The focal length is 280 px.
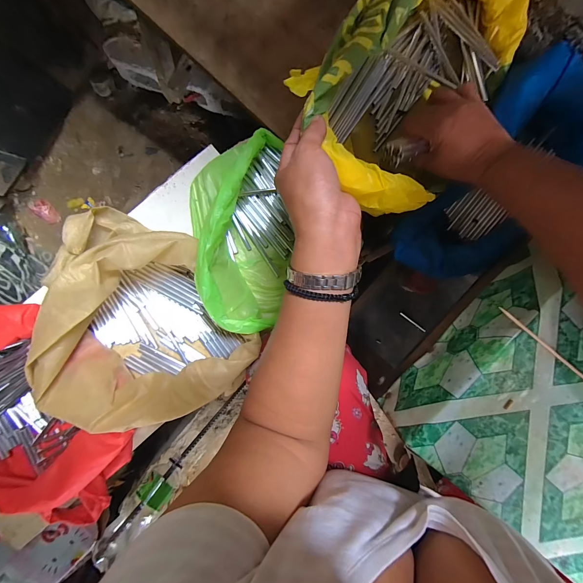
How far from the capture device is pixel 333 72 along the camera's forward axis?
26.6 cm

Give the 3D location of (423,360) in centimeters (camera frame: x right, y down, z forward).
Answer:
(17.3, 9.0, 36.5)

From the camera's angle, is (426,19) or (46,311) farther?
(426,19)

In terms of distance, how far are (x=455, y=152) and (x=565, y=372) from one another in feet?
0.859

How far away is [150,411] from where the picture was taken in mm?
336

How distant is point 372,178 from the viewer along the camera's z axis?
28.9cm

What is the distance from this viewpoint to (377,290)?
80.2 centimetres

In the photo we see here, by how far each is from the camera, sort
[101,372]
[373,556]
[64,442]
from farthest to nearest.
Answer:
1. [64,442]
2. [101,372]
3. [373,556]

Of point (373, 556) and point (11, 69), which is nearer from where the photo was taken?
point (373, 556)

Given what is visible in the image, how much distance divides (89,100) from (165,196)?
0.569 meters

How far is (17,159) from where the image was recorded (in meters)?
0.684

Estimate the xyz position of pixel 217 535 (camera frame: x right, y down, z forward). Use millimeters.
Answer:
(-46, 153, 173)

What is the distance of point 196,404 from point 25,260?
2.423ft

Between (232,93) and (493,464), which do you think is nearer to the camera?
(493,464)

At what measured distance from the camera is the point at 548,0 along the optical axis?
0.330 m

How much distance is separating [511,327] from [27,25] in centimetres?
95.0

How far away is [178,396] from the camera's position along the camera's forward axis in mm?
344

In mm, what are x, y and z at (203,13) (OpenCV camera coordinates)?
(-114, -358, 361)

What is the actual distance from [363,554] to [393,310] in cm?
69.1

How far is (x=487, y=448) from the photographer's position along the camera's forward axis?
29.7 centimetres

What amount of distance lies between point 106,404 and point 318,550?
283 millimetres

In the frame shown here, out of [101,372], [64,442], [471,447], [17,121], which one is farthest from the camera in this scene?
[17,121]

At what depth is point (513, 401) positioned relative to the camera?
0.291m
